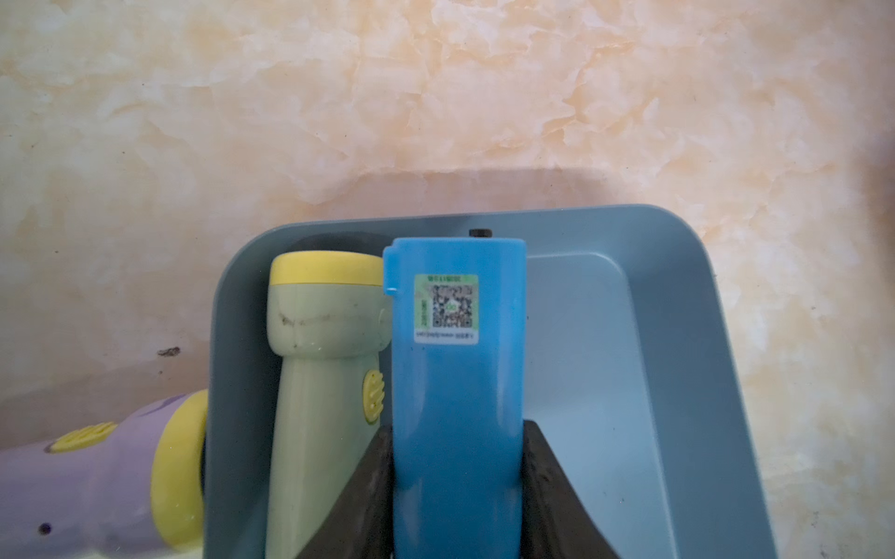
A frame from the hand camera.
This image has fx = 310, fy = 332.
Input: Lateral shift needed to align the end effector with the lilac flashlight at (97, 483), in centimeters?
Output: Something like 10.1 centimeters to the left.
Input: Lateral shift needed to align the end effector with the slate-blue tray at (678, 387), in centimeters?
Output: Something like 10.2 centimeters to the right.
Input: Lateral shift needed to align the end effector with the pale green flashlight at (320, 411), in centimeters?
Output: Something like 4.0 centimeters to the left.
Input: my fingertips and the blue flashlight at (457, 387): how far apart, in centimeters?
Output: Approximately 3.8 centimeters.
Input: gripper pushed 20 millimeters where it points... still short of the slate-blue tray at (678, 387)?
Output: Yes
